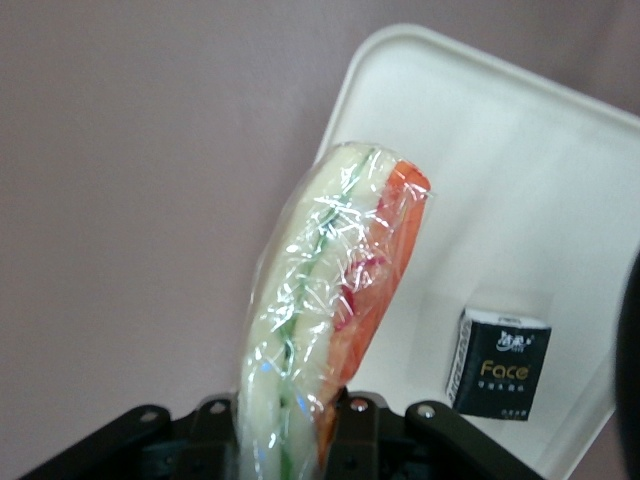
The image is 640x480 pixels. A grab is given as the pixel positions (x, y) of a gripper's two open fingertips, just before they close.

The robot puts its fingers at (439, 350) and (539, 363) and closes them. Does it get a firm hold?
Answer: Yes

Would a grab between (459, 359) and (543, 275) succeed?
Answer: No

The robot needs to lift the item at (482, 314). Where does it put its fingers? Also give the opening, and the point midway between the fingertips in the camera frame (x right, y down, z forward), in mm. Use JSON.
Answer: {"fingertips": [[433, 351], [547, 357]], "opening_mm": 80, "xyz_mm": [117, 81, 271]}

